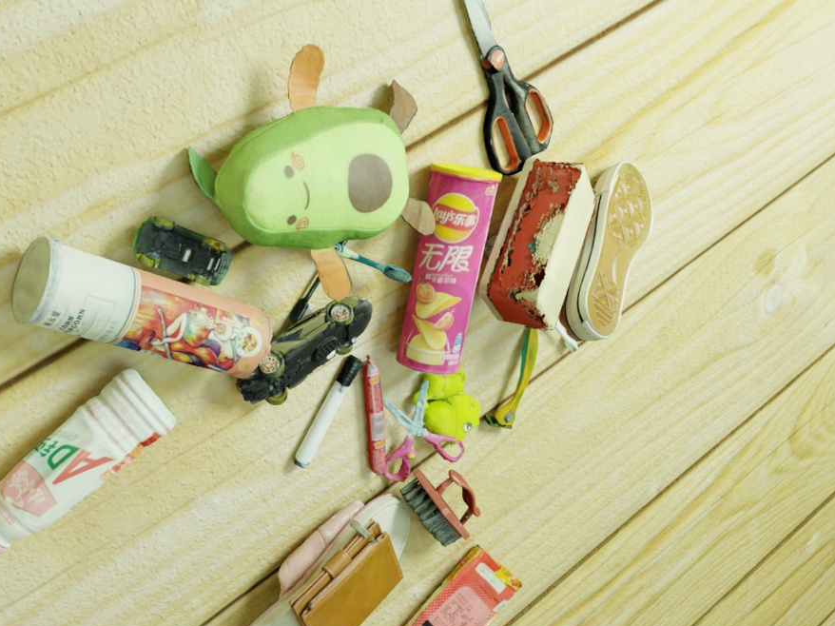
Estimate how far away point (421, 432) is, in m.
0.973
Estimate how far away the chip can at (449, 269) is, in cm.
90.3
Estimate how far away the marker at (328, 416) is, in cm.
91.8
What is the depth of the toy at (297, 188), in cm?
77.9
